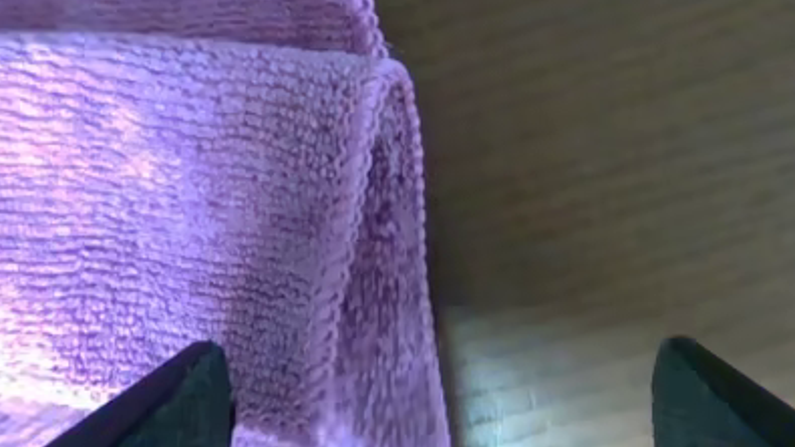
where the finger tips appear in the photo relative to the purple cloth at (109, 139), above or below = below
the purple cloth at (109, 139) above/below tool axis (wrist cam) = up 3.0 cm
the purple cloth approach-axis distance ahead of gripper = 2.2 cm
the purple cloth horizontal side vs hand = left
